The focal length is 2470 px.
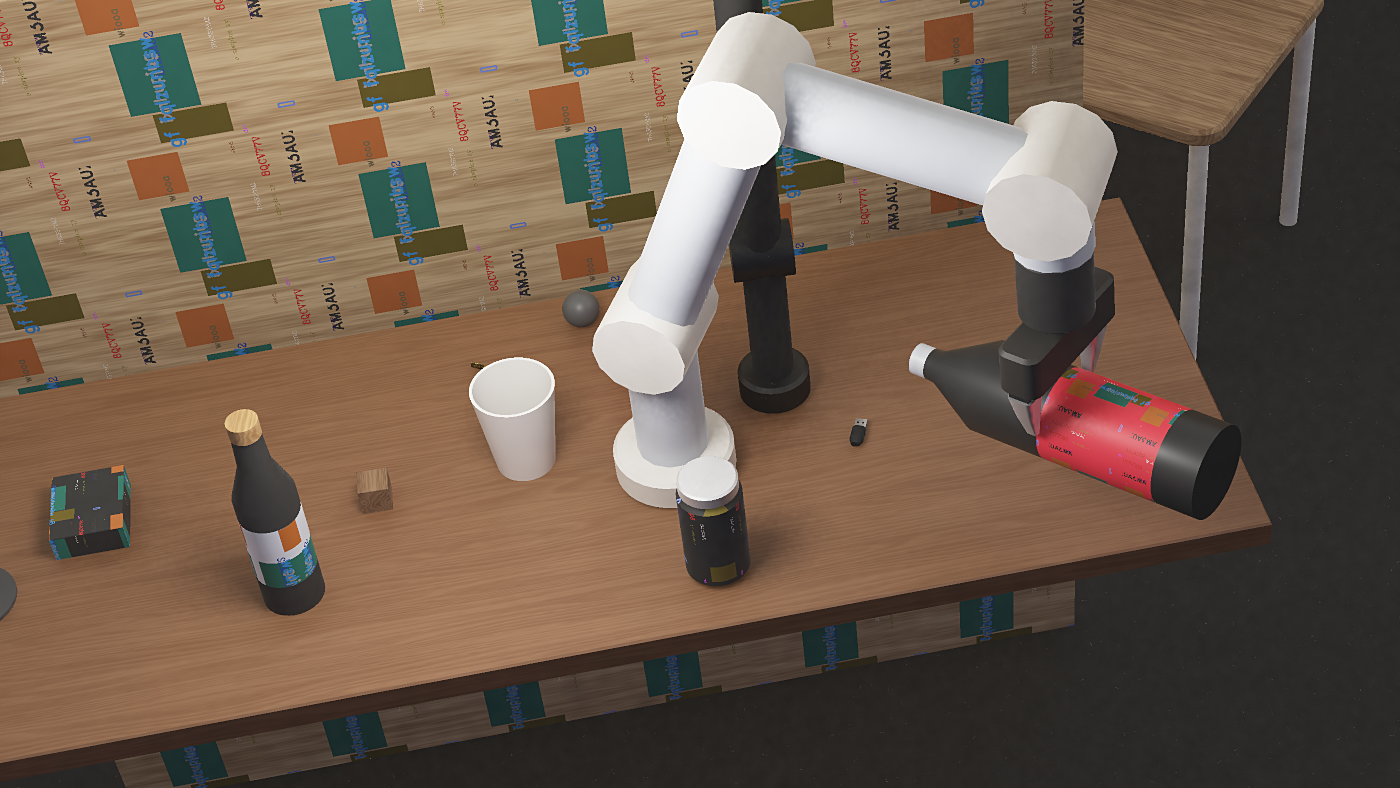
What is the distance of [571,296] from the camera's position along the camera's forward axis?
8.499 feet

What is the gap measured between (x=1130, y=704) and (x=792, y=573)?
1.151 meters

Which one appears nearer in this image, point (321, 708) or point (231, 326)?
point (321, 708)

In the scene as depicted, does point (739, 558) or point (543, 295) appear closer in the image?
point (739, 558)

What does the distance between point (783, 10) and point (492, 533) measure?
67.7cm

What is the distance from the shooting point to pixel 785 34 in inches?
81.61

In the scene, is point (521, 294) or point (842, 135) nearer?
point (842, 135)

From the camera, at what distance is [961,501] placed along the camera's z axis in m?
2.379

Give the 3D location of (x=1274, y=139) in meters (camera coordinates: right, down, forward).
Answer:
(0.971, -0.430, 4.178)

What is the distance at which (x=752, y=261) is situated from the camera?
7.737 feet

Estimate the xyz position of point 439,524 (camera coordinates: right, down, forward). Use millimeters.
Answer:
(-255, 128, 2422)

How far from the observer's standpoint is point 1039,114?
2.048 metres

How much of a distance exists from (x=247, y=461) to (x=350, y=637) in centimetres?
20.9

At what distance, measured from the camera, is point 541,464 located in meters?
2.444

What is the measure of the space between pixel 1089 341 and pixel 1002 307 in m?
0.408

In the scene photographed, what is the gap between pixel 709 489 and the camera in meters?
2.252

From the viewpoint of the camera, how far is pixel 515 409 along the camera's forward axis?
97.21 inches
